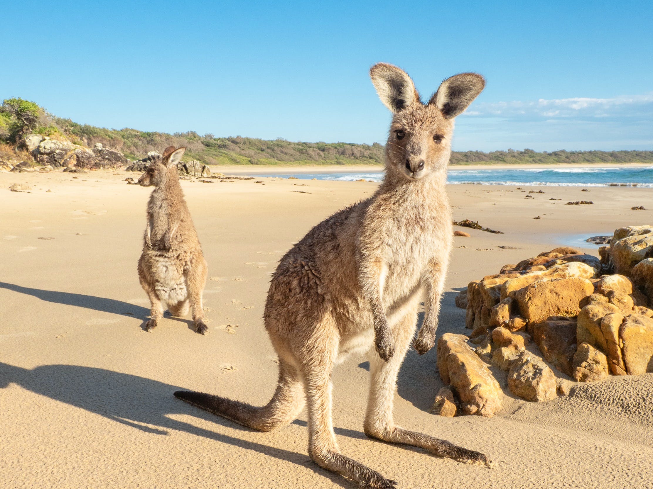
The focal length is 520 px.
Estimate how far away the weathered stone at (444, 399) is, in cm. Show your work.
Endpoints: (445, 385), (445, 416)
Physical size ≈ 18.9 cm
Size in the image = 416 - 385 = 31 px
Distance = focal length · physical size / size in the image = 520 · 18.9 / 31 = 317.0 cm
